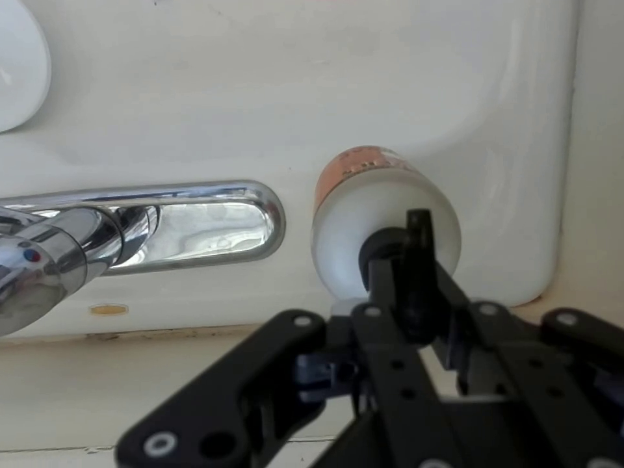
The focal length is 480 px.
How far is the sink at (212,97) from me, looking through this camera?
1: 0.489 meters
2: 0.137 meters
3: 0.073 meters
4: 0.259 meters
1: 0.489 meters
Which is nearer in depth, the faucet at (56,256) or the bottle at (374,208)?
1: the bottle
2: the faucet
1: the bottle
I need to know which of the spot at pixel (279,179) and the spot at pixel (114,62) is farther from the camera.
1: the spot at pixel (279,179)
2: the spot at pixel (114,62)
2: the spot at pixel (114,62)
How far is the spot at pixel (95,93) from me, looking through this camera?
1: 0.490 meters
2: 0.981 meters
1: 0.490 meters
Give me the direct distance from the faucet at (56,256) to the spot at pixel (604,137).
1: 0.336 meters
2: 0.225 meters
1: 0.336 meters
Length of the straight line joining the sink at (212,97) and the bottle at (374,208)?
1: 0.122 meters
2: 0.206 meters
3: 0.592 meters
4: 0.349 meters
4: 0.349 meters
How far back from the lens is the spot at pixel (152,194)?
1: 0.312 meters
2: 0.207 meters
1: 0.312 meters
